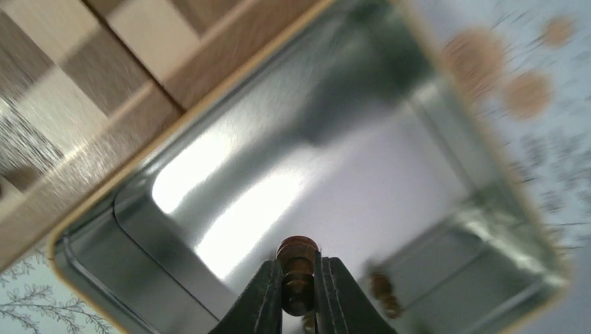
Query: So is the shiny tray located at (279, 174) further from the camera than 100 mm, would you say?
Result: Yes.
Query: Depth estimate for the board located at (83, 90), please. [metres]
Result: 0.139 m.
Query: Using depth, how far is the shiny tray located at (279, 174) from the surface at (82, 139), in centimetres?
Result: 10.1 cm.
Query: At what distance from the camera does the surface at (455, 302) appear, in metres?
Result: 0.189 m.
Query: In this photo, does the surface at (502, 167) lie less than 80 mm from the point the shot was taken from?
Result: No.
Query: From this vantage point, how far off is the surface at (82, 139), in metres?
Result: 0.144 m.
